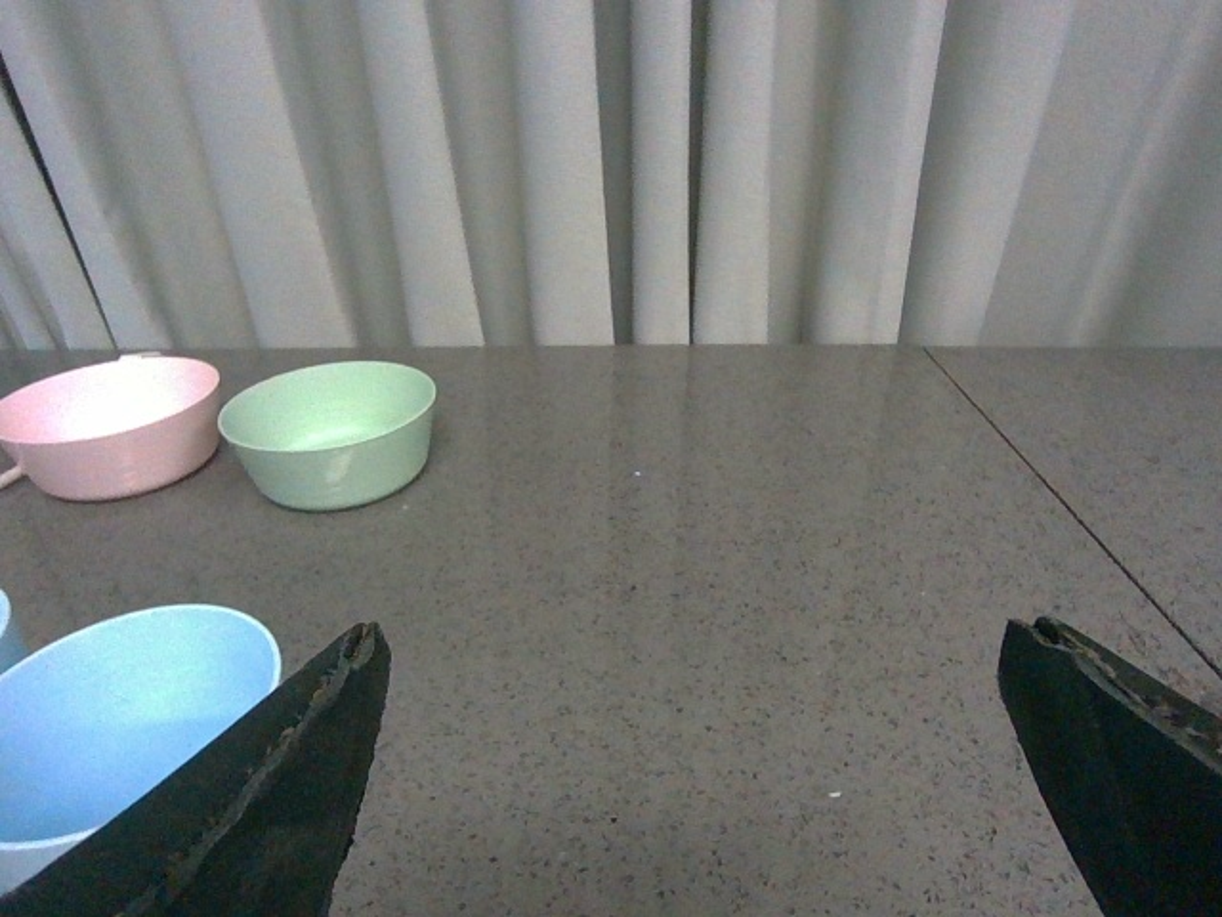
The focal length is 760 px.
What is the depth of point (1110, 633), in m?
0.325
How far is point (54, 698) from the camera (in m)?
0.210
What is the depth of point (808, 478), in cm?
44.2
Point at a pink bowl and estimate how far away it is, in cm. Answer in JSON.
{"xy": [107, 415], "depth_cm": 47.9}
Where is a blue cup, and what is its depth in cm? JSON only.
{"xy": [111, 705], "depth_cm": 22.1}
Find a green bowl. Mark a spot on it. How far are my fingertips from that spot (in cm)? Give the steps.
Where the fingertips would meet: at (671, 638), depth ≈ 10.0 cm
Green bowl: at (316, 425), depth ≈ 48.2 cm
Forward = object depth - fingertip depth = 48.2 - 10.0 = 38.2 cm
Right of the fingertips ≈ -19.6 cm
Down from the fingertips ≈ -5.0 cm
Total distance = sqrt(forward^2 + right^2 + down^2) = sqrt(38.2^2 + (-19.6)^2 + (-5.0)^2) = 43.2 cm
